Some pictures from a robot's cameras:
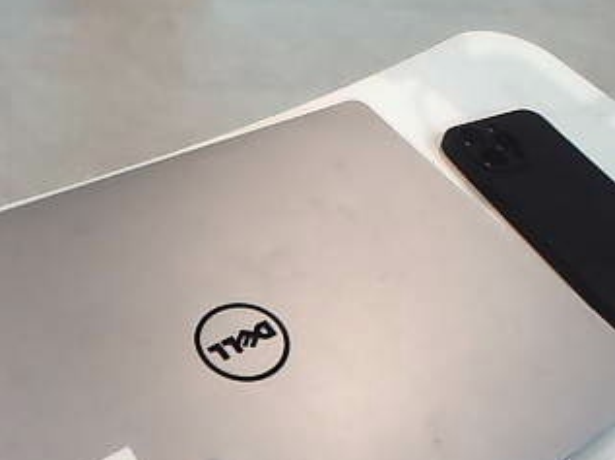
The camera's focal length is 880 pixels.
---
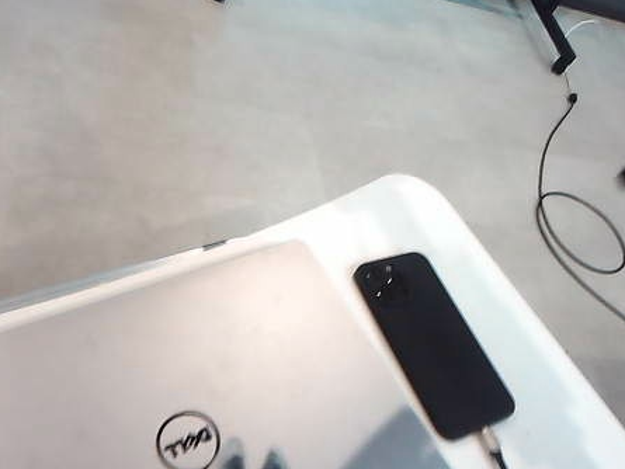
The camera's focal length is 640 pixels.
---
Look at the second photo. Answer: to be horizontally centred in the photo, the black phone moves left.
